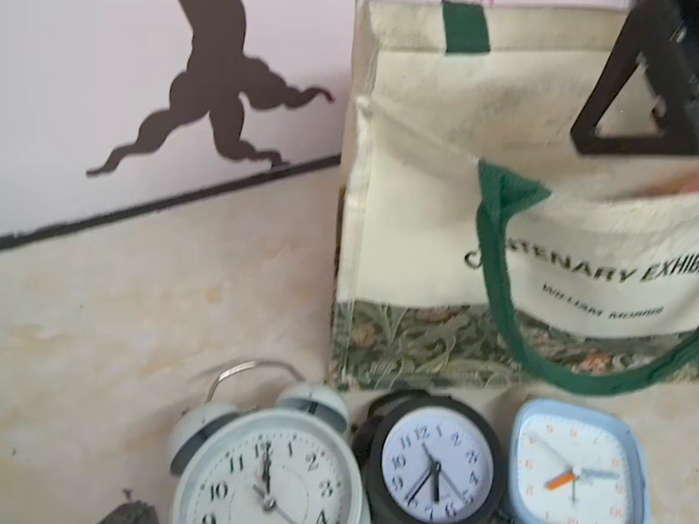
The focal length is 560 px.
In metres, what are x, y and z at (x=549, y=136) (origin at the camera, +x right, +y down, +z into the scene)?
(0.168, -0.099, 0.446)

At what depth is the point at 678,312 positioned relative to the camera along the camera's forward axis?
35.0 centimetres

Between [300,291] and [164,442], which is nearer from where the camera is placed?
[164,442]

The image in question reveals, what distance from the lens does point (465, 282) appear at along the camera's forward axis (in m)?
0.362

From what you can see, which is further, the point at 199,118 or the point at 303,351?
the point at 199,118

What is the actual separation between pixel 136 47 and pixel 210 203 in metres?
0.149

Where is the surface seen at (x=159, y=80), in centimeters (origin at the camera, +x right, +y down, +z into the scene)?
(-17.4, -16.1, 54.1)

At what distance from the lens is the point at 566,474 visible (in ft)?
1.196

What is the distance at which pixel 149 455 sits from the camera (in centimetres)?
40.4

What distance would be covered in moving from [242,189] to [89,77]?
0.189m

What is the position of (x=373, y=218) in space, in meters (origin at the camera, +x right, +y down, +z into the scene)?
(0.016, -0.025, 0.325)

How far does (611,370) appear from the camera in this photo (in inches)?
16.29

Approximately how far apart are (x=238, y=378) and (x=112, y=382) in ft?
0.289

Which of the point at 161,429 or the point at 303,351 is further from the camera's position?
the point at 303,351

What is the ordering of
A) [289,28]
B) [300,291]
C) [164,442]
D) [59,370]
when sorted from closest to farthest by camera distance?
1. [164,442]
2. [59,370]
3. [300,291]
4. [289,28]

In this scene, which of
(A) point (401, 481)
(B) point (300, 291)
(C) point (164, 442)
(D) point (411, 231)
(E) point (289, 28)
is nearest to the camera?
(D) point (411, 231)

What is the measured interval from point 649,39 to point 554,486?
0.264 m

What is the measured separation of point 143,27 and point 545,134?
0.358 metres

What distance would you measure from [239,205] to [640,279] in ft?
1.283

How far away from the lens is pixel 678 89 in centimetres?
21.4

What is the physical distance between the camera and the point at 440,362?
1.394 ft

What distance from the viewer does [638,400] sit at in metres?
0.436

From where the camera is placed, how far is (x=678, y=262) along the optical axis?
31.2cm
